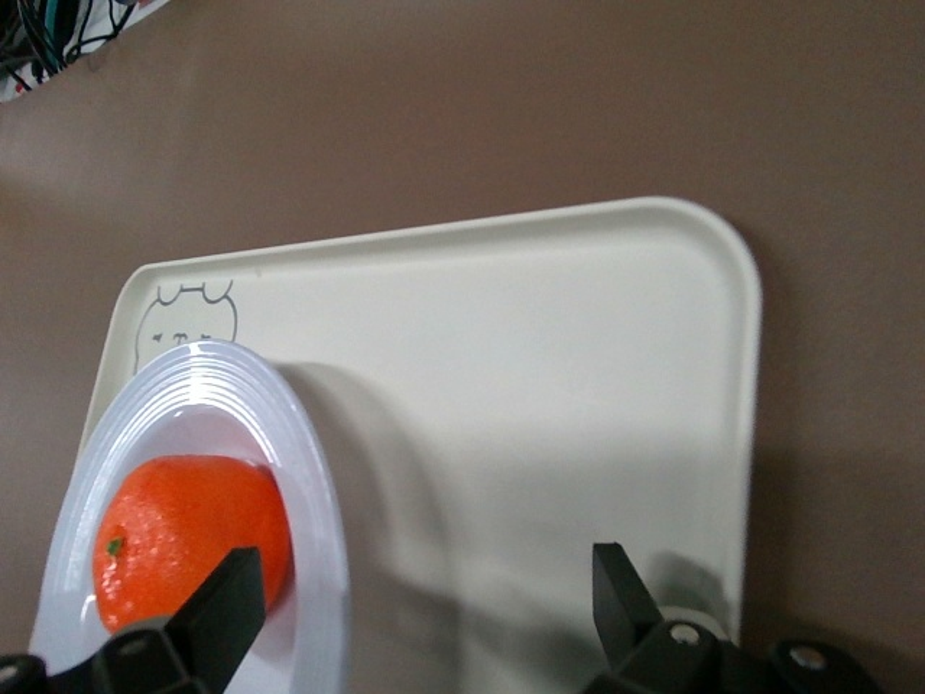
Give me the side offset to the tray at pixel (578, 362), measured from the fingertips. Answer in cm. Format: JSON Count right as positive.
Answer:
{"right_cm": 4.7}
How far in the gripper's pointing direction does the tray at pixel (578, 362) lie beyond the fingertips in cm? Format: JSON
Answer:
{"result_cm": 1.9}
